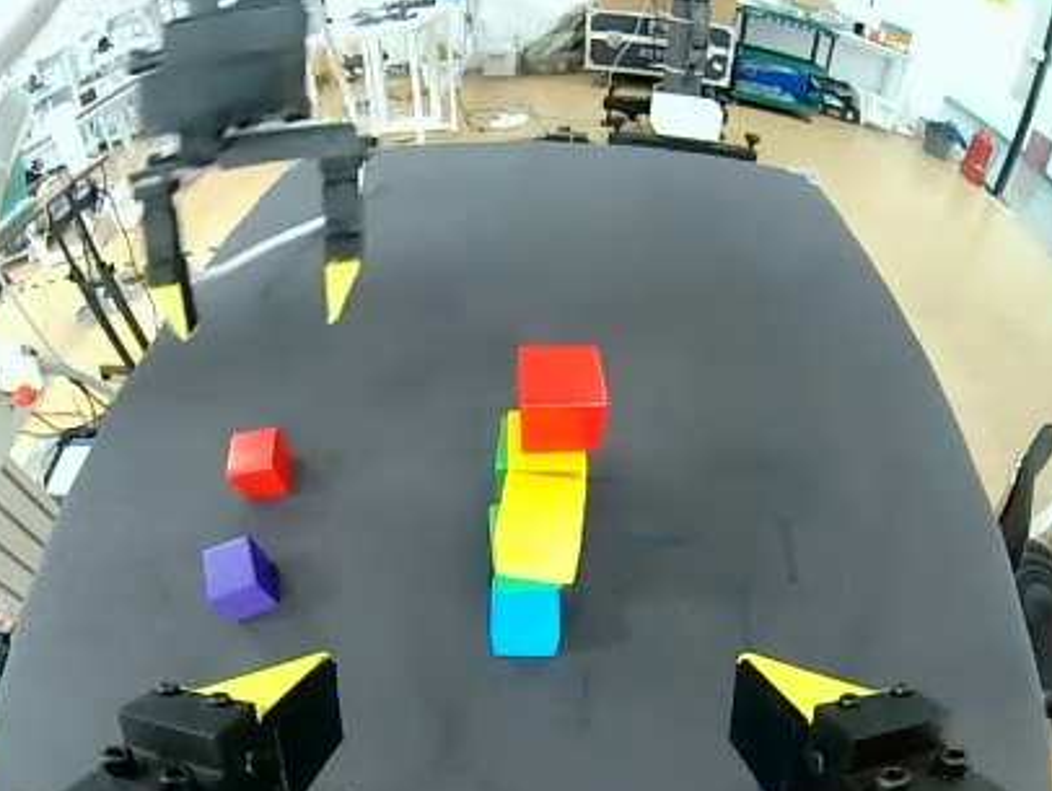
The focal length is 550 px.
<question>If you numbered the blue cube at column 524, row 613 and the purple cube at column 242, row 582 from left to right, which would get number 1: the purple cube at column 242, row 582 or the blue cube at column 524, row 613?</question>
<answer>The purple cube</answer>
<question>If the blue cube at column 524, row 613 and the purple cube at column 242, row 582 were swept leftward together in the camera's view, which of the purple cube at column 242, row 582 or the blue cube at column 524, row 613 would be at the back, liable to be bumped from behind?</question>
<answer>The blue cube</answer>
